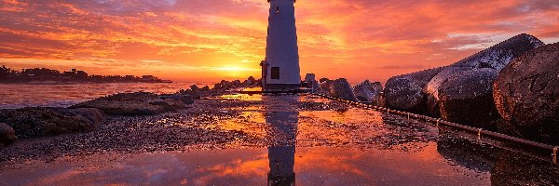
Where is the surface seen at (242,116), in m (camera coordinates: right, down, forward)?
(-1.08, 0.70, 10.20)

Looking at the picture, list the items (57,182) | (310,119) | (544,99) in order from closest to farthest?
(57,182) < (544,99) < (310,119)

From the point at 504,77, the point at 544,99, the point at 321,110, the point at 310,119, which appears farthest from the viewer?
the point at 321,110

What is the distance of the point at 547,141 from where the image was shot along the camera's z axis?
5.41m

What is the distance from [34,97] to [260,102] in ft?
69.0

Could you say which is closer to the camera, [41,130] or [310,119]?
[41,130]

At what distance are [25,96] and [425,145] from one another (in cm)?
3088

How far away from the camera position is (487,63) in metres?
11.7

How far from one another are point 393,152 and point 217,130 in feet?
12.2

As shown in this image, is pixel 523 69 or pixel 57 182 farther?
pixel 523 69

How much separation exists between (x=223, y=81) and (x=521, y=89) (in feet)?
137

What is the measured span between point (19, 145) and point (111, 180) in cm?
324

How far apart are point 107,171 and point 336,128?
4.96 m

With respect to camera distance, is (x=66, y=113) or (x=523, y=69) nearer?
(x=523, y=69)

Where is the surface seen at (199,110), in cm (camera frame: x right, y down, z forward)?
(-283, 61, 1238)

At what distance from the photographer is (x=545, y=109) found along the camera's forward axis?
5.32 metres

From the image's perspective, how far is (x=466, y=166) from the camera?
434 centimetres

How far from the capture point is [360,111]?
12.4 m

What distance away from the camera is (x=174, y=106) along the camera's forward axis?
12.5 meters

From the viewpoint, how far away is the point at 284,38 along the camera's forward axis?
24.1 meters

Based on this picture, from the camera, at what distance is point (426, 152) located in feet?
16.9

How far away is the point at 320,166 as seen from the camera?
4.25m

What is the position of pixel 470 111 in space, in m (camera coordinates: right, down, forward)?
(4.28, 0.41, 7.82)
